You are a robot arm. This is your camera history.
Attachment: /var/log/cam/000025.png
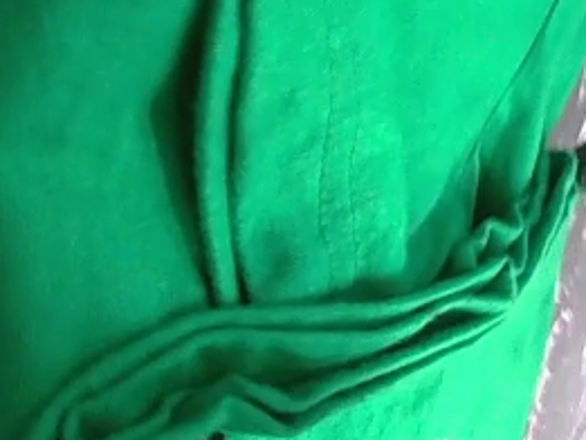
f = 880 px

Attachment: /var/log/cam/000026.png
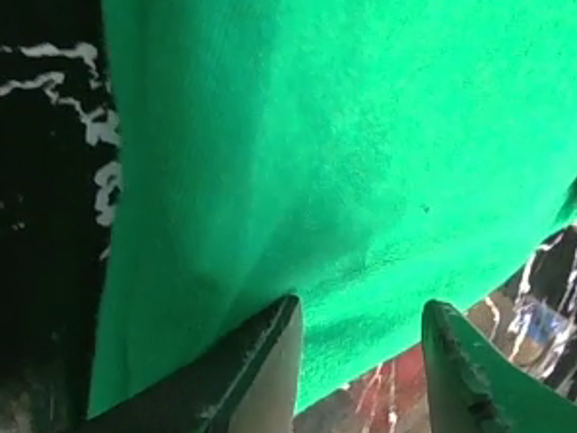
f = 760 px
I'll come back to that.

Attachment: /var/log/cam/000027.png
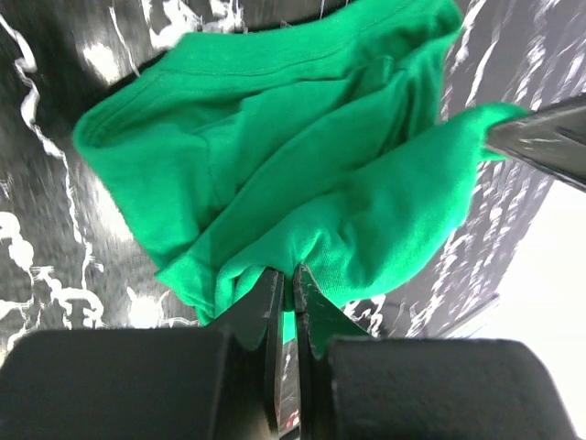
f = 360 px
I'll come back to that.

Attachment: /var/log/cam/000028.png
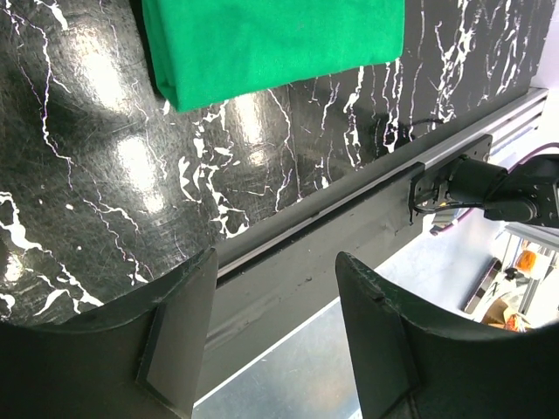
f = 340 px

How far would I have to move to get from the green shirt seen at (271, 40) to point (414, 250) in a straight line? Approximately 16 inches.
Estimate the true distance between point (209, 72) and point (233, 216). I get 5 inches.
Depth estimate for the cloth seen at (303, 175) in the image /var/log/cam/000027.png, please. Approximately 8 inches.
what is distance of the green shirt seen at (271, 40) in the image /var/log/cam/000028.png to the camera 9 inches or so.
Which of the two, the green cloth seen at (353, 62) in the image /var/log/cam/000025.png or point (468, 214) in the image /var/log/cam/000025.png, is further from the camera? Point (468, 214) in the image /var/log/cam/000025.png is farther.
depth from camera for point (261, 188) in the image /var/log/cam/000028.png That's 12 inches.
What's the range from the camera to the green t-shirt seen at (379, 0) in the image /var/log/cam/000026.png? Somewhere near 5 inches.
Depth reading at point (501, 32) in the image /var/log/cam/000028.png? Maybe 18 inches.
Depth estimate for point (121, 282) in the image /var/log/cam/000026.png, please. About 5 inches from the camera.
